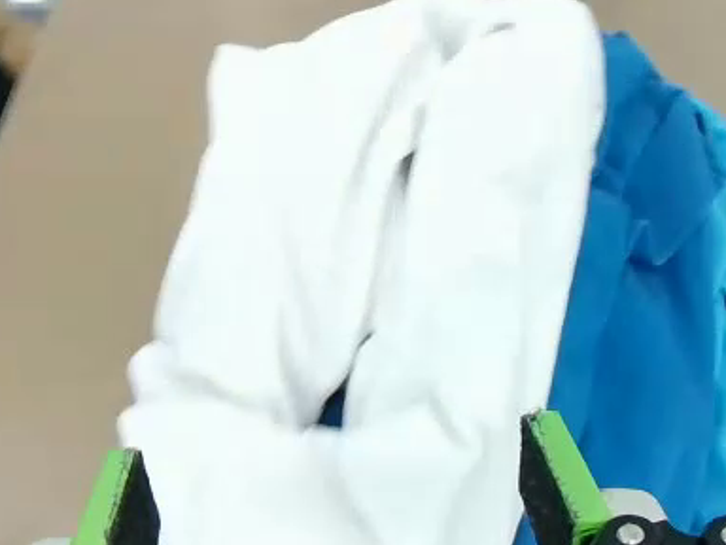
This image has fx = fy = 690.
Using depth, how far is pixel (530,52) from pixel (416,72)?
My estimate is 4.4 centimetres.
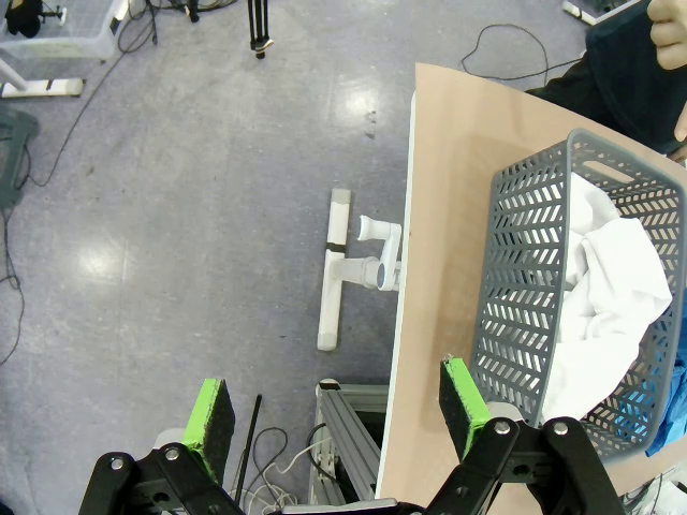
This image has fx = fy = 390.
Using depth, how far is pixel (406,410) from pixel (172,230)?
My estimate is 101.0 centimetres.
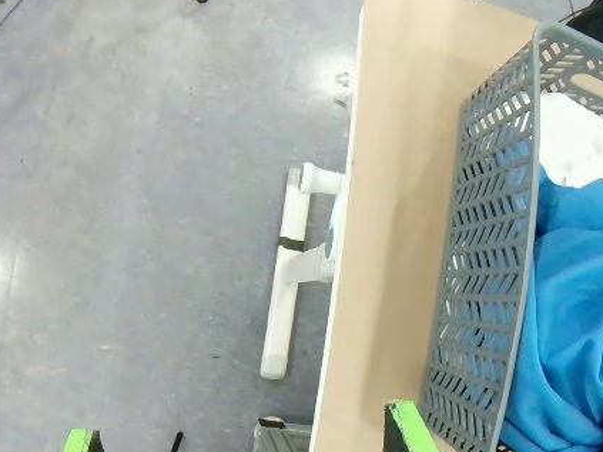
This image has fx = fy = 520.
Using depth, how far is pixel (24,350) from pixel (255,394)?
My estimate is 59.6 centimetres.
